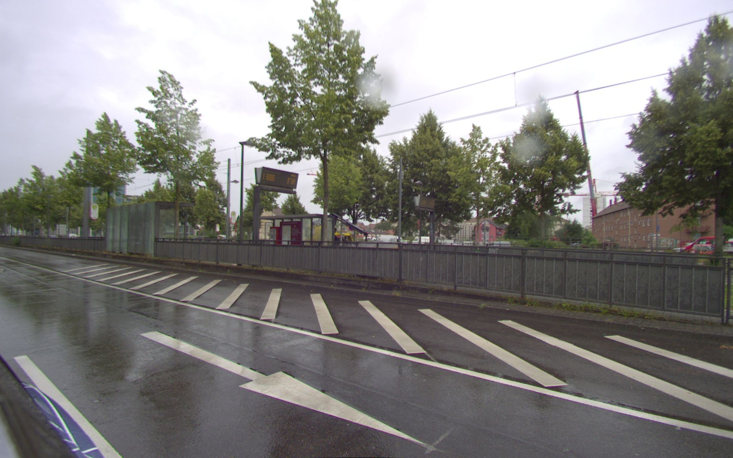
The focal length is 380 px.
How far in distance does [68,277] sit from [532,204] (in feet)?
98.1

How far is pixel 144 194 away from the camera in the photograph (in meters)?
72.0

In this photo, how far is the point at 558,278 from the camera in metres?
6.90

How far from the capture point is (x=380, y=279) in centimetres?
971

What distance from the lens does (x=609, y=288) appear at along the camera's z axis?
252 inches

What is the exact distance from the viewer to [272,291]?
10006 mm

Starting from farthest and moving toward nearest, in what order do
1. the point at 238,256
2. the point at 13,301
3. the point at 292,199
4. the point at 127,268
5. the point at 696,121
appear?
the point at 292,199, the point at 696,121, the point at 127,268, the point at 238,256, the point at 13,301

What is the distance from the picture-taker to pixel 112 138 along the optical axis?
2415 centimetres

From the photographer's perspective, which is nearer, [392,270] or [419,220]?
[392,270]

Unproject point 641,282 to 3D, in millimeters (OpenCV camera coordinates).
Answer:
(4500, 848, 6115)

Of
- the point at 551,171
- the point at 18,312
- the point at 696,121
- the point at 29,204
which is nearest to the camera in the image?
the point at 18,312

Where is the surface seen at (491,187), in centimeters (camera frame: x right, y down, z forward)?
(695, -208, 2021)

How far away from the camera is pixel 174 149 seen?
55.9 ft

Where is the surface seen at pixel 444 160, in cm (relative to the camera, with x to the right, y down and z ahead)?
(718, -563, 3272)

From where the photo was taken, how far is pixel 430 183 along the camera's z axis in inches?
1335

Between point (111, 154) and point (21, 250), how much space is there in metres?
23.8

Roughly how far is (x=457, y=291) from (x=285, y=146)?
7435 mm

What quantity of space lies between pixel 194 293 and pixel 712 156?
26.0m

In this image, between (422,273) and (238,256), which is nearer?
(422,273)

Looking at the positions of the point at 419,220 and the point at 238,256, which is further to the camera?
the point at 419,220

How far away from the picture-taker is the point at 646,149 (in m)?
24.4

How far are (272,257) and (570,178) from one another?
24.2 metres

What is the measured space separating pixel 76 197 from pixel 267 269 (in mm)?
27046
